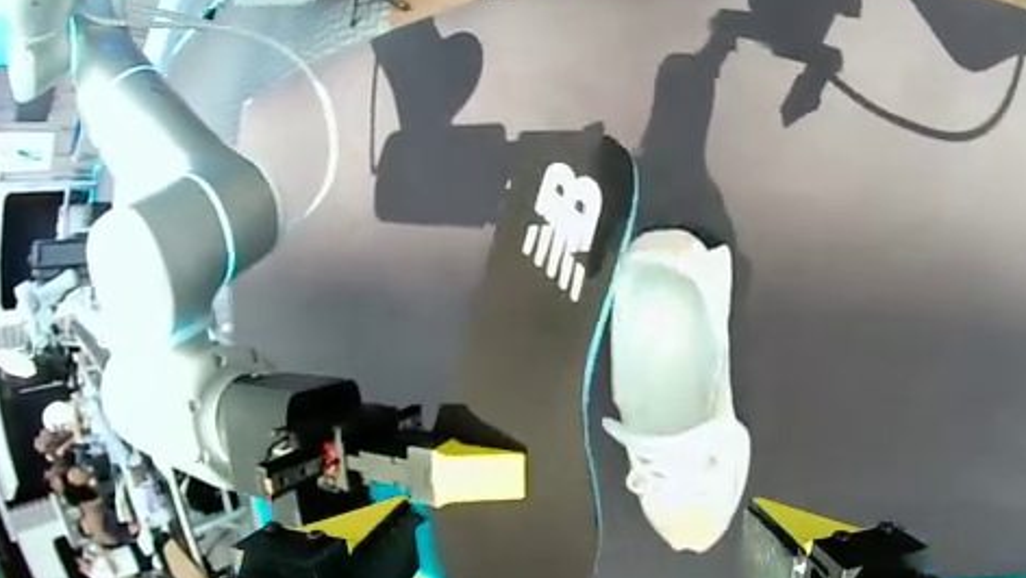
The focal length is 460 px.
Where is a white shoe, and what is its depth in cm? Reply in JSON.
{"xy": [683, 440], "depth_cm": 26.1}
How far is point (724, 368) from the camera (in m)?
0.314
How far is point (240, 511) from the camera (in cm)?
210.5
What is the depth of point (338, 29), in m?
1.536
